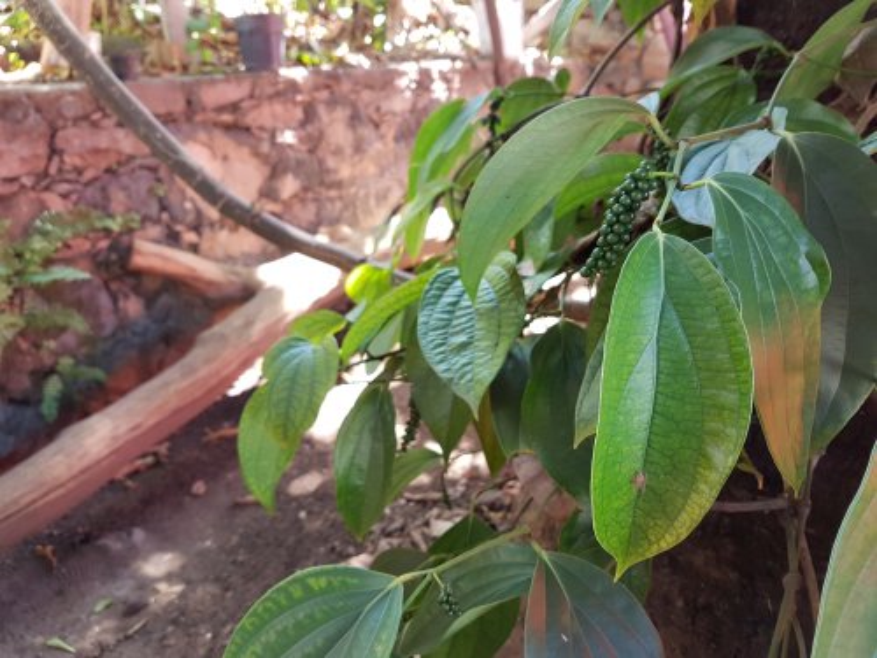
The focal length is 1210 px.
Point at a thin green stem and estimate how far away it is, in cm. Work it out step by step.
Location: (462, 557)
Edges: (392, 583), (528, 529)
Span in pixels = √((528 − 392)² + (583 − 529)²) = 146 px
Real span ≈ 8.2 cm
Depth = focal length × real span ÷ span in pixels = 1210 × 8.2 ÷ 146 = 68.0 cm
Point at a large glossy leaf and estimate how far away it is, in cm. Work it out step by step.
Location: (665, 400)
Edges: (644, 558), (686, 243)
Span in pixels = √((686 − 644)² + (558 − 243)²) = 318 px
Real span ≈ 14.5 cm
Depth = focal length × real span ÷ span in pixels = 1210 × 14.5 ÷ 318 = 55.2 cm
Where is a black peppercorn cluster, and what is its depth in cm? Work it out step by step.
Location: (623, 213)
Edges: (588, 278), (662, 144)
Span in pixels = √((662 − 588)² + (278 − 144)²) = 153 px
Real span ≈ 7.6 cm
Depth = focal length × real span ÷ span in pixels = 1210 × 7.6 ÷ 153 = 60.1 cm
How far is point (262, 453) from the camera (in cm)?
78.4
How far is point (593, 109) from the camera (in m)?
0.606
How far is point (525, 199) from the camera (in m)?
0.596
